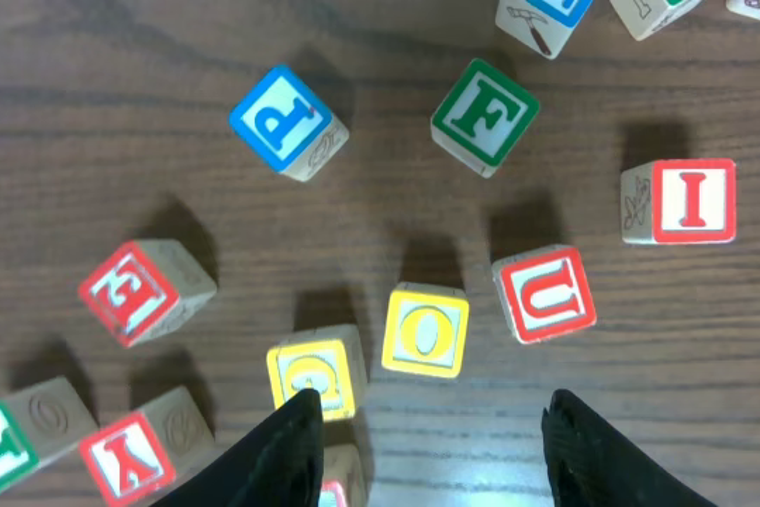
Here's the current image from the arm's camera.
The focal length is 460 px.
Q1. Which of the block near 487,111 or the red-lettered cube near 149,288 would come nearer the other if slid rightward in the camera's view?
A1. the red-lettered cube

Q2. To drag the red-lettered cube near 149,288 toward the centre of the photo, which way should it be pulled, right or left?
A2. right

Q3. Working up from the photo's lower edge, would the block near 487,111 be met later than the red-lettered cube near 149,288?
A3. yes

